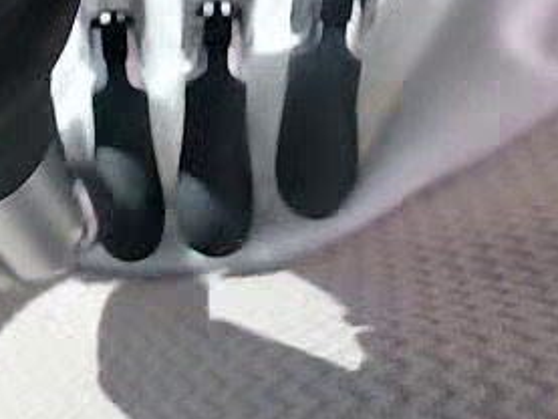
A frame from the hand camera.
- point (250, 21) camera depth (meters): 0.14
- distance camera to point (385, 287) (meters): 0.13
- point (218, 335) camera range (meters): 0.12
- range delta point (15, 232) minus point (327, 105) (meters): -0.04
